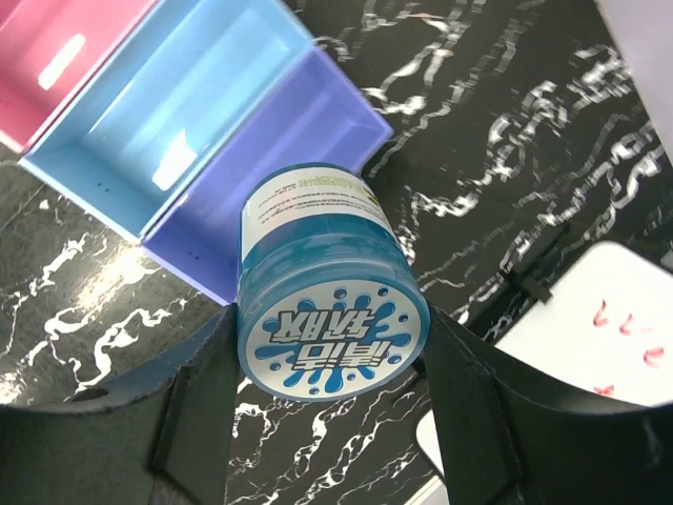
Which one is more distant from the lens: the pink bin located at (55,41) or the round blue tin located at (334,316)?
The pink bin.
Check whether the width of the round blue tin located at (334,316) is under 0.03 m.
No
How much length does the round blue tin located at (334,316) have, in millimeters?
That's around 90 mm.
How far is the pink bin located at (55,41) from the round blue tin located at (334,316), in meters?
About 0.286 m, straight-line.
